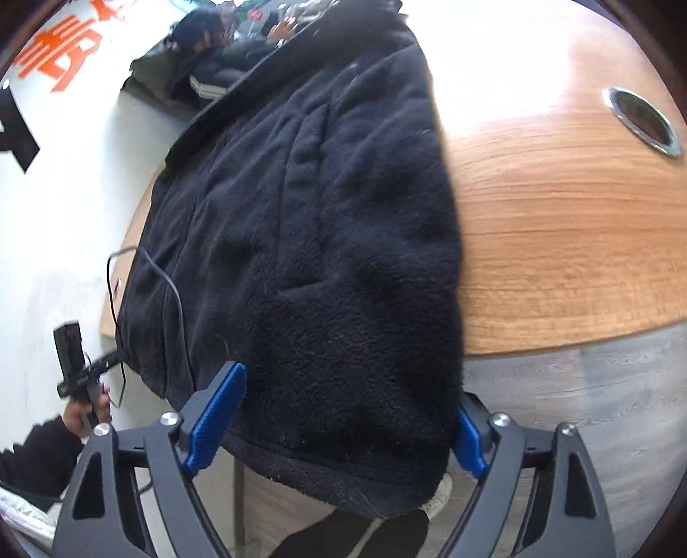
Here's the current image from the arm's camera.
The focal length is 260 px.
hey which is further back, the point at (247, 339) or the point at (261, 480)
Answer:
the point at (261, 480)
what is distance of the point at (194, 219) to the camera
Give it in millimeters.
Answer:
approximately 237 mm
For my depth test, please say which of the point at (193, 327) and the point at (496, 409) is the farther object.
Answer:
the point at (496, 409)
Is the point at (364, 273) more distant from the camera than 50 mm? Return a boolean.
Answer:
true
